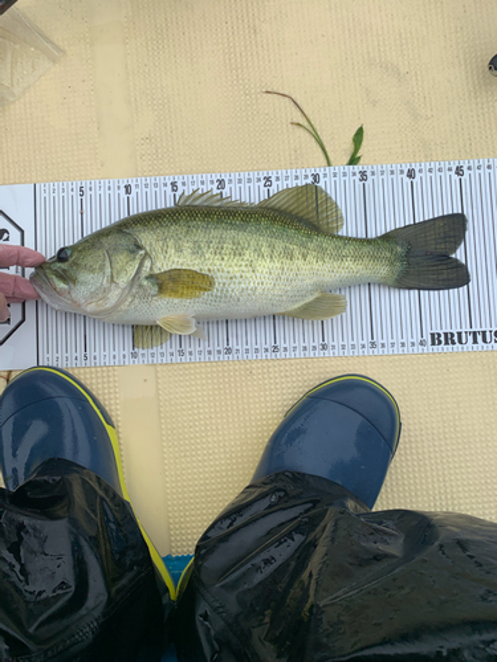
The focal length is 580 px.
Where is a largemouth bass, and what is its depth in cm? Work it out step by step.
Pixel: (241, 261)
Edges: (31, 277), (460, 241)
Apparent span = sqrt((460 - 31)^2 + (277 - 241)^2) = 431 px
True span: about 43.2 cm
Depth = focal length * true span / apparent span = 580 * 43.2 / 431 = 58.1 cm
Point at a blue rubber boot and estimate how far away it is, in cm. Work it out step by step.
Pixel: (338, 436)
Edges: (260, 461), (399, 417)
Apparent span = sqrt((399 - 260)^2 + (461 - 417)^2) = 146 px
True span: about 14.9 cm
Depth = focal length * true span / apparent span = 580 * 14.9 / 146 = 59.2 cm
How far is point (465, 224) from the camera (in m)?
0.620
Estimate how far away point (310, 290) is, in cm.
60.3
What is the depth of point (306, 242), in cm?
59.3
